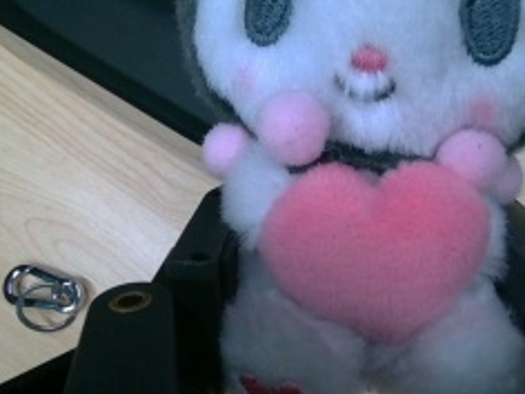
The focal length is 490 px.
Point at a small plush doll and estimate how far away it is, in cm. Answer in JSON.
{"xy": [397, 52], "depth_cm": 6.6}
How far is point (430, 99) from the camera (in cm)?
6.9
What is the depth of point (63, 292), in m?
0.263
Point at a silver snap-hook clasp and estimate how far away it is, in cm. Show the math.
Position in the image: (45, 294)
Endpoints: (2, 288), (77, 311)
Span in the image = sqrt((77 - 2)^2 + (311 - 288)^2) = 78 px
Actual span: about 4.5 cm
Depth = focal length * actual span / span in the image = 490 * 4.5 / 78 = 28.3 cm
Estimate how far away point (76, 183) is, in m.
0.270
